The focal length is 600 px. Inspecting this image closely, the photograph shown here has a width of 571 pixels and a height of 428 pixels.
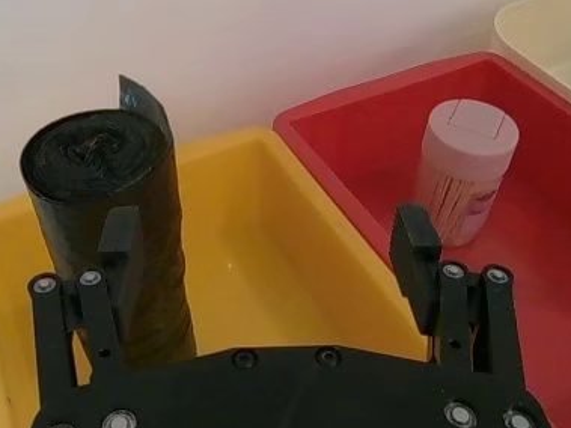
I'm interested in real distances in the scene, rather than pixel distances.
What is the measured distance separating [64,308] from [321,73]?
0.327m

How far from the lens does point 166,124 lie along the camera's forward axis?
0.671ft

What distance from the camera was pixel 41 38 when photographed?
0.310 meters

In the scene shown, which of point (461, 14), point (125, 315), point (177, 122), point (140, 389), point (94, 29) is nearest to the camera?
point (140, 389)

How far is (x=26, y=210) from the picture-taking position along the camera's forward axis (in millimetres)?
310

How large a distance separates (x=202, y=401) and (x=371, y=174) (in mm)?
344

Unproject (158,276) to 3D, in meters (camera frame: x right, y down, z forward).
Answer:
(-0.046, 0.022, 0.216)

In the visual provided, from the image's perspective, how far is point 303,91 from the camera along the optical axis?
435mm

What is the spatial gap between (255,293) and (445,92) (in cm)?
20.0

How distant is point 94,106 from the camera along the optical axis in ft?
1.173

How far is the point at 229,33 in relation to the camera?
370 mm

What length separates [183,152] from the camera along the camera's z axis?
13.51 inches

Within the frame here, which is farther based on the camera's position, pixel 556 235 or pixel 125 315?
pixel 556 235

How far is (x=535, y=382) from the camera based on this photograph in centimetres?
33.6

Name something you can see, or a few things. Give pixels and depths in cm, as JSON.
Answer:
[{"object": "bag", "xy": [89, 201], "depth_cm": 17.7}]

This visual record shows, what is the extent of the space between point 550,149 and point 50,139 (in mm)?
342

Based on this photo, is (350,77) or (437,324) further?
(350,77)

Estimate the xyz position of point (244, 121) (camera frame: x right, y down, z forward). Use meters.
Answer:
(-0.030, -0.067, 0.426)
